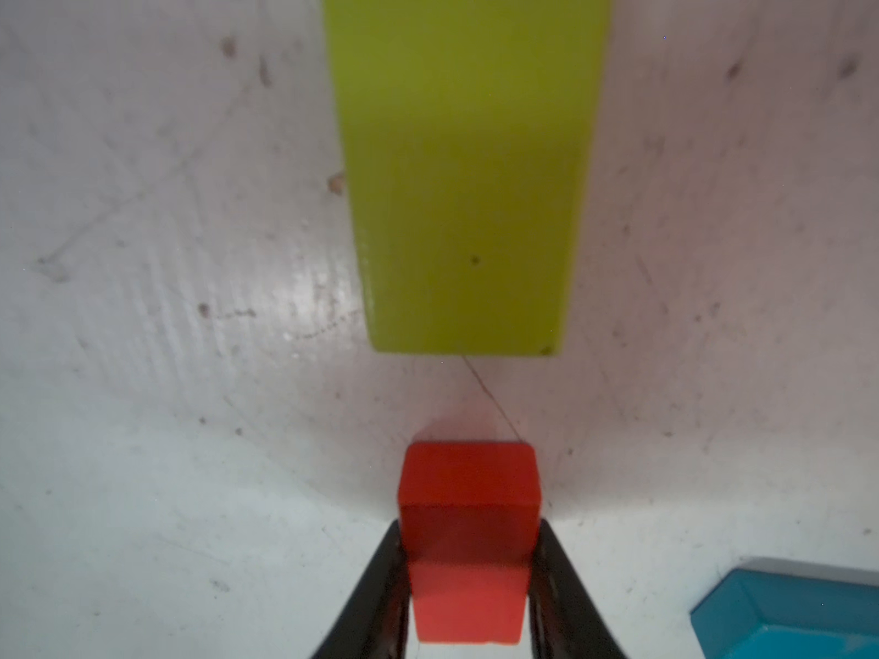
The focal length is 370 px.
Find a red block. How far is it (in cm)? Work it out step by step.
Position in the image: (469, 488)
Endpoints: (403, 543), (535, 543)
Apparent size = 535 - 403 = 132 px
True size ~ 2.9 cm
Distance from the camera = focal length * true size / apparent size = 370 * 2.9 / 132 = 8.1 cm
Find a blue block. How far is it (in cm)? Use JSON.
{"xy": [766, 616], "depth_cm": 10.4}
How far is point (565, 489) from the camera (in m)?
0.096
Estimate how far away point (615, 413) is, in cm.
8.3
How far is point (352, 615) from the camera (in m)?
0.064
